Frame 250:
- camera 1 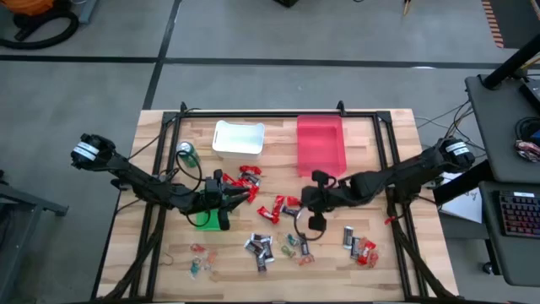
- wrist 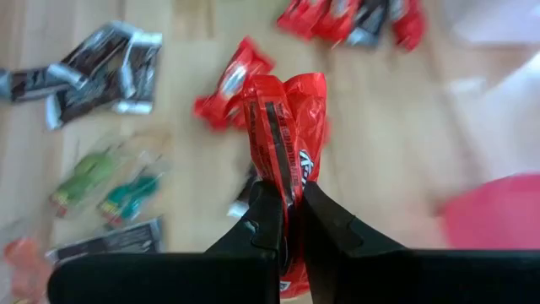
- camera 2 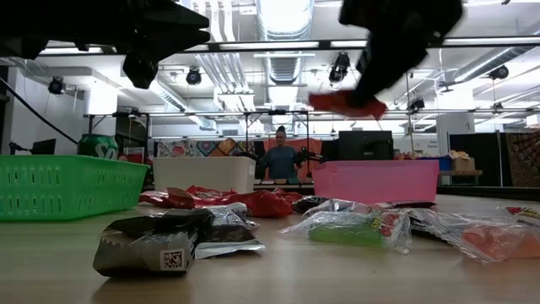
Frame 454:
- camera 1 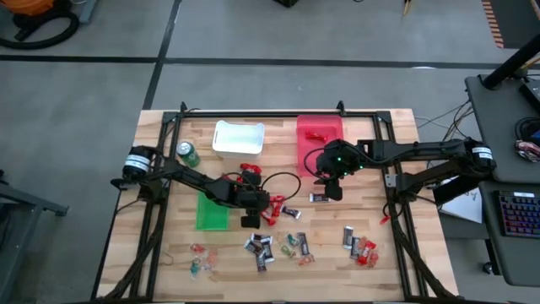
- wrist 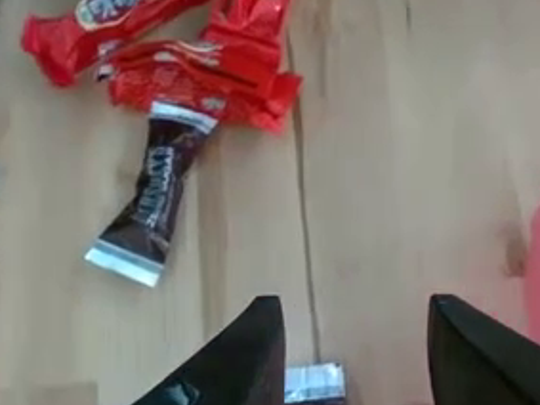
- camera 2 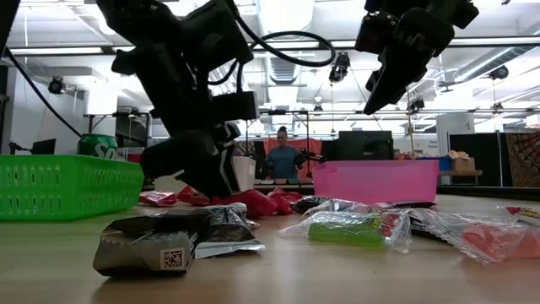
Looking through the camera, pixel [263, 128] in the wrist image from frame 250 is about 10.1 centimeters away.
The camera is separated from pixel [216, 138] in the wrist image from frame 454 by 27.4 centimeters.
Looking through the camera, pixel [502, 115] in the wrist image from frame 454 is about 25.5 centimeters away.
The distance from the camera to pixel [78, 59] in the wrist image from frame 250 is 23.2 centimeters.
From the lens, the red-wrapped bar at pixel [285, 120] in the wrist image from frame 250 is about 10.5 centimeters away.
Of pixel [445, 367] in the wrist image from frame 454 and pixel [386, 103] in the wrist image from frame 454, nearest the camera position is pixel [445, 367] in the wrist image from frame 454.
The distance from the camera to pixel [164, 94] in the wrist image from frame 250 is 24.4 centimeters.
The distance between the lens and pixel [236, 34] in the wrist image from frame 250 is 26.9 centimeters.
